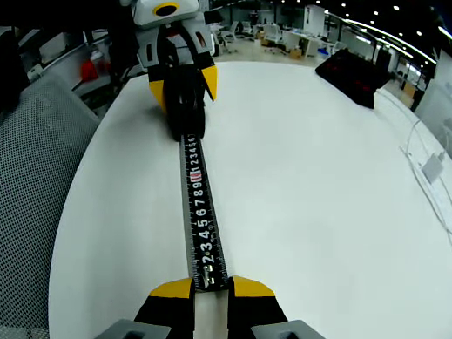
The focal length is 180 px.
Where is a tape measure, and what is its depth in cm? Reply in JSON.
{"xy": [208, 270], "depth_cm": 11.8}
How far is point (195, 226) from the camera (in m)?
0.143
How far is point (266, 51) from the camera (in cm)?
306.5
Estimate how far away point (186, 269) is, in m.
0.129
